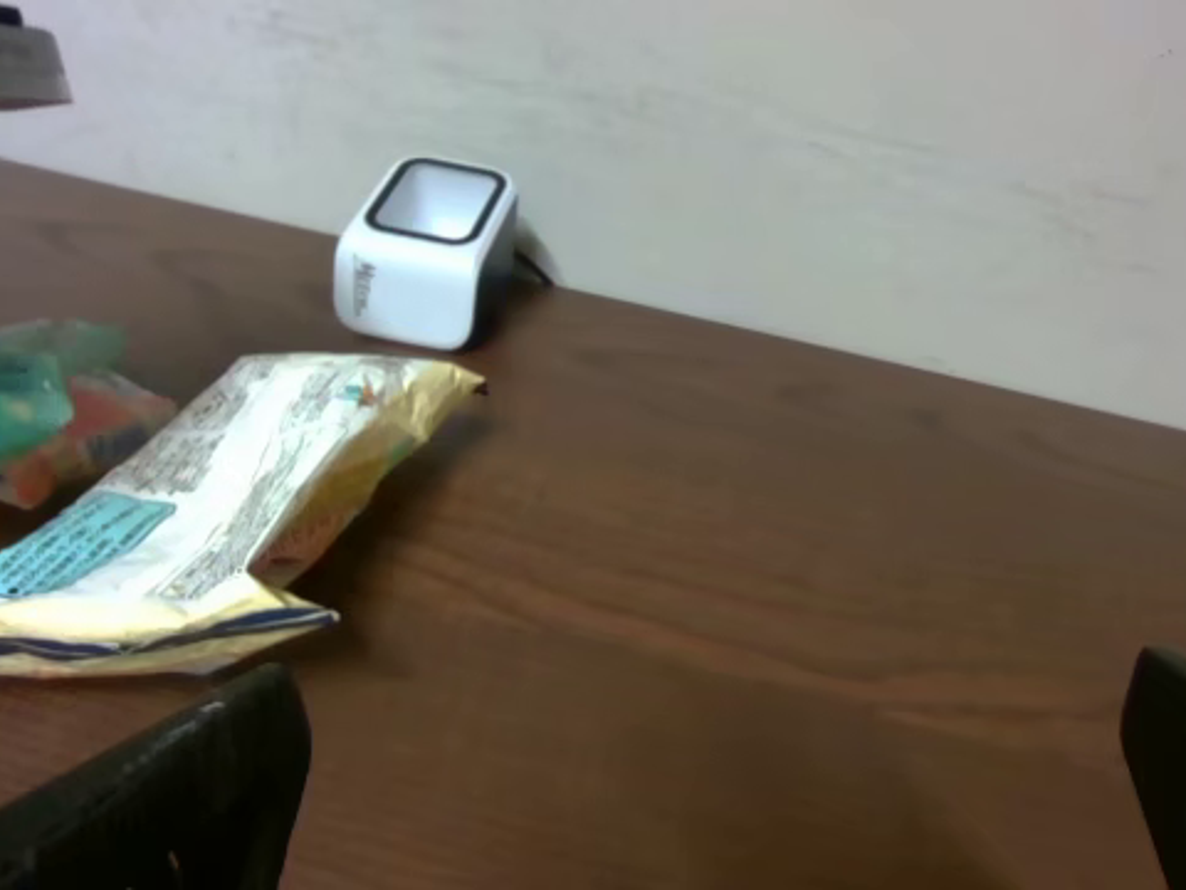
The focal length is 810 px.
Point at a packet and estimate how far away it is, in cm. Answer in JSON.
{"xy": [134, 592], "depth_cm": 24.5}
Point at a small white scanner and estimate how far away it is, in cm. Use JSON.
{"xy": [426, 248], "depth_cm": 48.3}
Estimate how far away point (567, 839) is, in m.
0.251
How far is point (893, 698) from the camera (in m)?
0.324
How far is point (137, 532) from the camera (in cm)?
27.7
